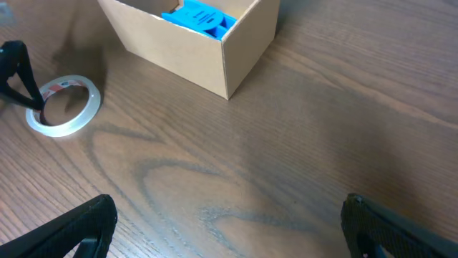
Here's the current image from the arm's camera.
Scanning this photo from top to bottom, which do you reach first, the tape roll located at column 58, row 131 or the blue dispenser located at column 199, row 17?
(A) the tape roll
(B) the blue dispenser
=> B
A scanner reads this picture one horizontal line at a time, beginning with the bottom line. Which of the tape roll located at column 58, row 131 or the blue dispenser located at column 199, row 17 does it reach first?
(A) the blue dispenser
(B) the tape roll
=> B
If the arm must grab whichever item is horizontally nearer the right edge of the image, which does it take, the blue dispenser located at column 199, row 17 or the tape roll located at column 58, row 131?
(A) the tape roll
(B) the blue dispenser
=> B
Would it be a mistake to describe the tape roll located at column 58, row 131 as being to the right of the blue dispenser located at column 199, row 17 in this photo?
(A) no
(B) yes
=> B
